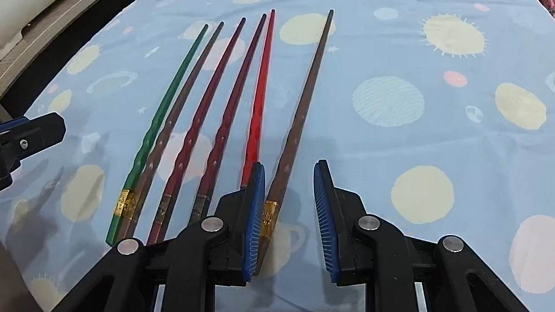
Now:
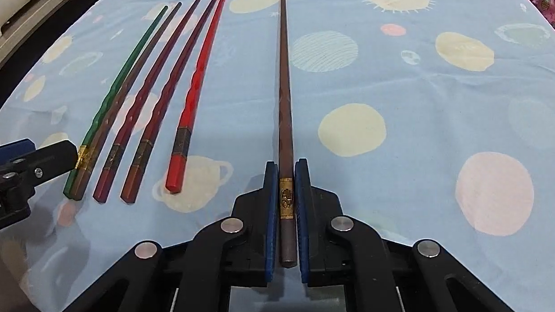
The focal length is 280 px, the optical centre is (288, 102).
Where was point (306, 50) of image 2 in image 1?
[372, 98]
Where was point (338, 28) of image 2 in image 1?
[401, 74]
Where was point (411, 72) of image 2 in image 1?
[475, 130]
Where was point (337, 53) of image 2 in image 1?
[403, 105]
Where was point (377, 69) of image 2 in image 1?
[444, 127]
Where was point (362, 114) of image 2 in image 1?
[432, 179]
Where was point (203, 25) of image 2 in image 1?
[253, 55]
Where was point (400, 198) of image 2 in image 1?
hidden
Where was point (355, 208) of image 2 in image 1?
hidden
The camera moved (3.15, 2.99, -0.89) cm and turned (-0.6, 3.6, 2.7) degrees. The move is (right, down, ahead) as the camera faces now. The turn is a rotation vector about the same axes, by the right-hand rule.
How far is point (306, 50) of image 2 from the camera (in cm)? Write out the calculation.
Match in image 1: (372, 98)
Lens distortion: small
Without the rotation = (372, 98) rotated by (0.6, -3.6, -2.7) degrees = (353, 92)
Disparity in x = 353 - 306 = 47 px
Pixels from centre = 353 - 288 = 65 px
Depth = (focal length * move right - pixels from centre * move ahead) / disparity = (280 * 3.15 - 65 * (-0.89)) / 47 = (882 - (-57.85)) / 47 = 939.85 / 47 = 20.0 cm
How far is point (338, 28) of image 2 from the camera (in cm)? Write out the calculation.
Match in image 1: (401, 74)
Lens distortion: too large to triangulate
Depth by eye ~ 20.6 cm
